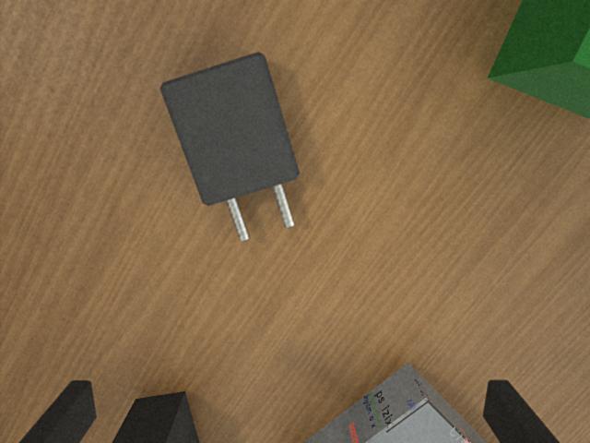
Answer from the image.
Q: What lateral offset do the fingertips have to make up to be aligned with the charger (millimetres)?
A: 20 mm left
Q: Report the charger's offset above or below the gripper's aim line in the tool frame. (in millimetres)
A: 67 mm up
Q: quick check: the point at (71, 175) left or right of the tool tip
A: Left
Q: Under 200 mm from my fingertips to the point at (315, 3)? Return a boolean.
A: True
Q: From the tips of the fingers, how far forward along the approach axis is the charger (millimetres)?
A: 52 mm
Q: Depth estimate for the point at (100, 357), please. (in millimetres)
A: 174 mm
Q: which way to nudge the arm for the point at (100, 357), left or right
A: Left
